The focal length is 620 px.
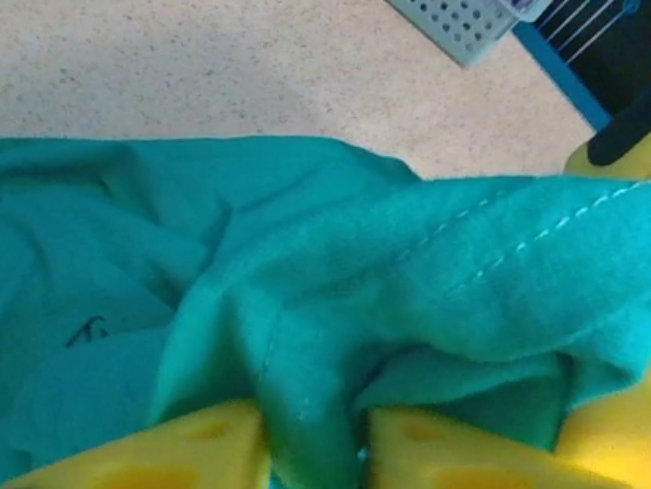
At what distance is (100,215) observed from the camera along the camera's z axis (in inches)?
12.89

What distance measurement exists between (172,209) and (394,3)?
14.59 inches

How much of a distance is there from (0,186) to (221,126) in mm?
160

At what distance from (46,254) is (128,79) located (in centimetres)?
18.4

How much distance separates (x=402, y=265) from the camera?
0.243ft

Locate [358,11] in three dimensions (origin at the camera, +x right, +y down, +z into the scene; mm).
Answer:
(32, -226, 583)

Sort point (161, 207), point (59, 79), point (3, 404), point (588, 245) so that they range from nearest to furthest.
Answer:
1. point (588, 245)
2. point (3, 404)
3. point (161, 207)
4. point (59, 79)

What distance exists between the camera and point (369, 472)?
8.0cm

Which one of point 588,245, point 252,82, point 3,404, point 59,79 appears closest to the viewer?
point 588,245

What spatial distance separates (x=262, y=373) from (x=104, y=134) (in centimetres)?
35.5

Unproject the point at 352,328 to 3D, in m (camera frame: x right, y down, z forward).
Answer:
(0.003, 0.011, 0.082)

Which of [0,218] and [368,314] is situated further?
[0,218]

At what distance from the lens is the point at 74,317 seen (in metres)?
0.289

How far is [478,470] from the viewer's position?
0.073 meters

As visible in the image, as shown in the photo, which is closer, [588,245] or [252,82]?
[588,245]

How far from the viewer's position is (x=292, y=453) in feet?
0.282

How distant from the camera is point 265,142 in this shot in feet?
1.477

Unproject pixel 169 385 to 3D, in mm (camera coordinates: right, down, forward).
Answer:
(-21, 19, 84)

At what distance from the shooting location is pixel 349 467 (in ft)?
0.283

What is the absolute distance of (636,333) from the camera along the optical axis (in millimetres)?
68

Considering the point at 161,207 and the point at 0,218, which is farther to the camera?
the point at 161,207

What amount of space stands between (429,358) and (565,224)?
25mm

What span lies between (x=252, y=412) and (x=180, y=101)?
38.8cm
